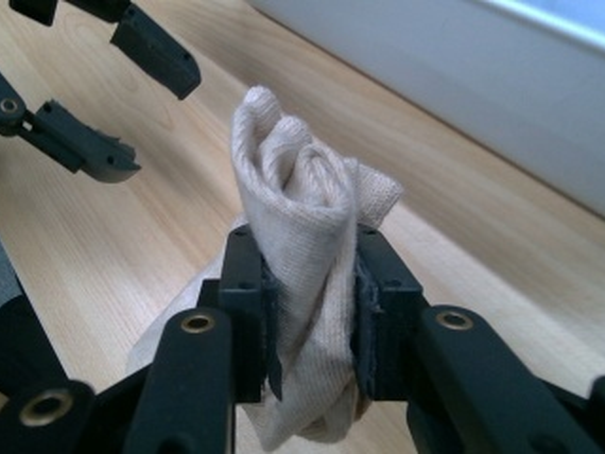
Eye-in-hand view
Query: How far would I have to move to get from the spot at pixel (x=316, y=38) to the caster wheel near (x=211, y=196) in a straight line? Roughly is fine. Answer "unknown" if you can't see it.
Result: unknown
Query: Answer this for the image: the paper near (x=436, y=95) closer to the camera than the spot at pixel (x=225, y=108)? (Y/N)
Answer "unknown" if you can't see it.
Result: unknown
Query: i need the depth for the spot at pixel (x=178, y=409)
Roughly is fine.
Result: Estimated at 0.05 m.
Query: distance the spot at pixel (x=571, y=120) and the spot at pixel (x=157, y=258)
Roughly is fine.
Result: 0.18 m
